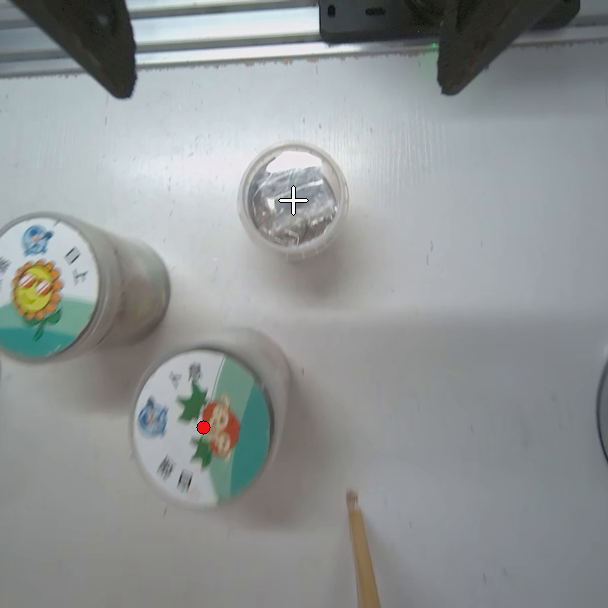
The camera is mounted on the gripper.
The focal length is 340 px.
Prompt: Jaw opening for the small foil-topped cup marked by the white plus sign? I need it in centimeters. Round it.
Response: 6 centimeters

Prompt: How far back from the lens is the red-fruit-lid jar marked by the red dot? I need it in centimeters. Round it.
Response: 18 centimeters

